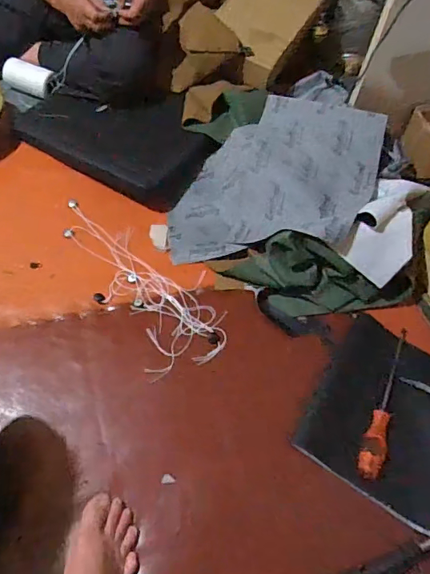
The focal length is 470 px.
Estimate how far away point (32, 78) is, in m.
1.14
